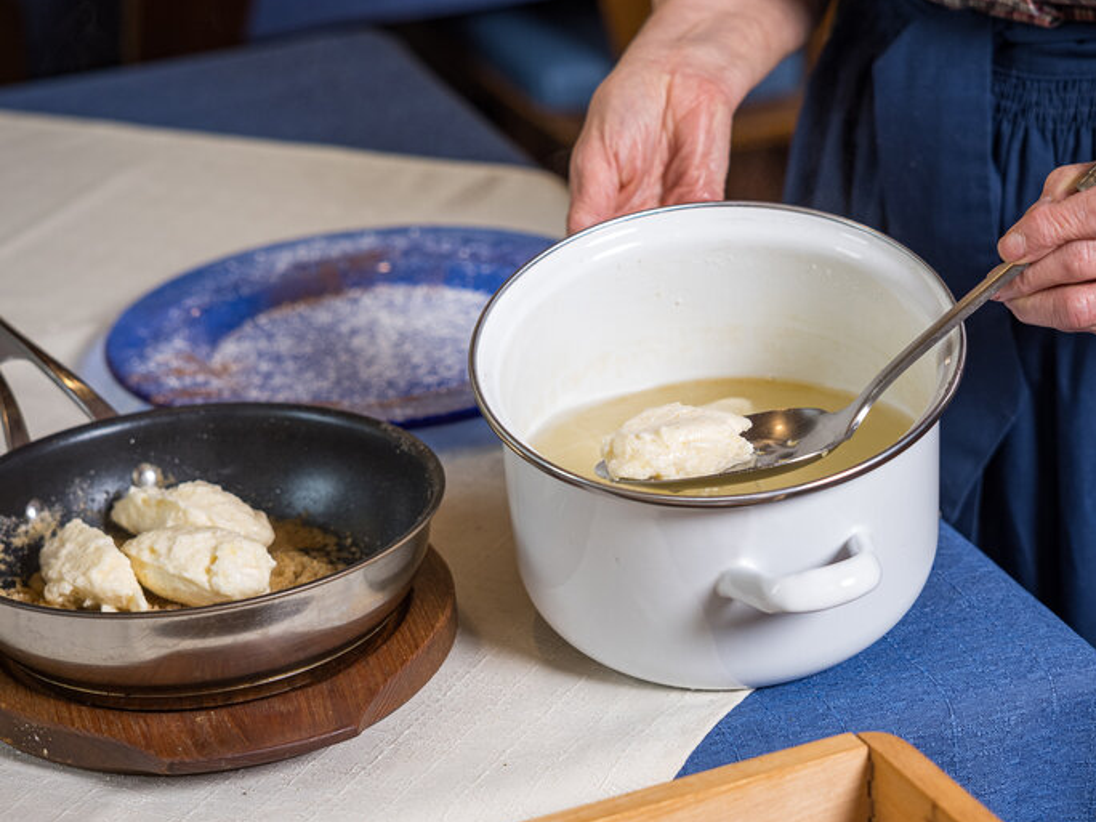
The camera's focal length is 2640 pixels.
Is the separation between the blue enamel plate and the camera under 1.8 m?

yes

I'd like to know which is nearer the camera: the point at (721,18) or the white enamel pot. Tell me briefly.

Closer: the white enamel pot

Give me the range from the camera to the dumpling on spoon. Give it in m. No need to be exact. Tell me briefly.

Somewhere near 1.09 m.

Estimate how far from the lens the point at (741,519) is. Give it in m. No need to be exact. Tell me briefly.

1.00 m, roughly.

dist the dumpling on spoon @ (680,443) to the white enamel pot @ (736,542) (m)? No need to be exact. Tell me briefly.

Best guess: 0.10 m.

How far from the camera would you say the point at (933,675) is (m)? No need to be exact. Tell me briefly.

It's 1.10 m away.

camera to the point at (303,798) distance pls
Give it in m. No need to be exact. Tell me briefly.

I'd say 1.05 m.

